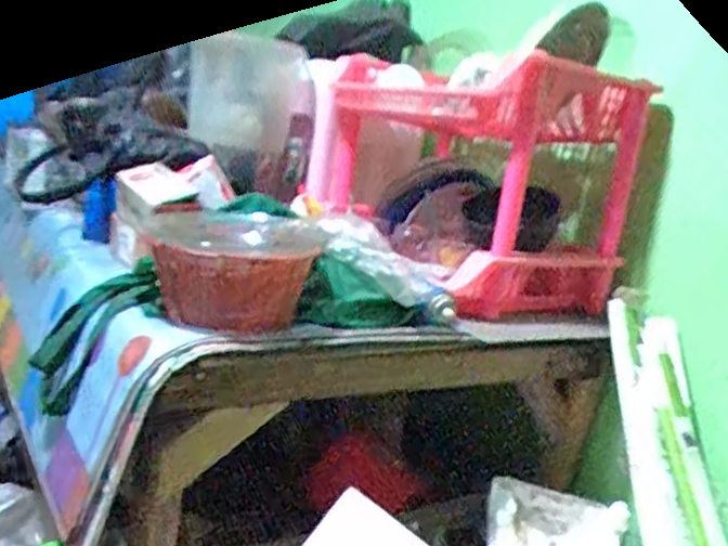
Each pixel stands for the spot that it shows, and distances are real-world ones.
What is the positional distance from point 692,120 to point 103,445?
0.87 meters

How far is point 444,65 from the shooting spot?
3.817ft

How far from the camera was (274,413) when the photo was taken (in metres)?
0.77

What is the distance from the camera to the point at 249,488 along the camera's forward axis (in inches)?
32.97

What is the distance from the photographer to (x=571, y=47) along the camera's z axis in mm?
926

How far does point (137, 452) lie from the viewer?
2.399 feet

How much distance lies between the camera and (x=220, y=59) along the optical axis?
104.1cm

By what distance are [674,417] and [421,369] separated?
0.33 m

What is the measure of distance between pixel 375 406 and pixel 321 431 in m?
0.07

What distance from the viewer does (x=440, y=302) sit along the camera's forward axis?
84.9 cm

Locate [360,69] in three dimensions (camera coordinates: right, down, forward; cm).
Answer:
(-0.6, -34.4, 116.2)

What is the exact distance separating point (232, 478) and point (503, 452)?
41.2cm

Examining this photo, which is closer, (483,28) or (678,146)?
(678,146)

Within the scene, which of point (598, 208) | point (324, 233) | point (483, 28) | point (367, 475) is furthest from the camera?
point (483, 28)

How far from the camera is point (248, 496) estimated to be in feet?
2.76

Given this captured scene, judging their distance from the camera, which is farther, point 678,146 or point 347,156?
point 347,156

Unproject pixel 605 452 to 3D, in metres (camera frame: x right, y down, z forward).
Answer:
(0.386, 0.287, 1.099)

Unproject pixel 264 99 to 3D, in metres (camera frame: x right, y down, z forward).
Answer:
(-0.165, -0.289, 1.142)

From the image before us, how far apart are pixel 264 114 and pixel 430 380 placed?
21.67 inches

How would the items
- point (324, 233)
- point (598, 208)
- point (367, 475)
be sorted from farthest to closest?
point (598, 208)
point (367, 475)
point (324, 233)

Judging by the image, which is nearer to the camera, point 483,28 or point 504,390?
point 504,390

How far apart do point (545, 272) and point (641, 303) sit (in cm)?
15.3

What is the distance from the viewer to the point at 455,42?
45.85 inches
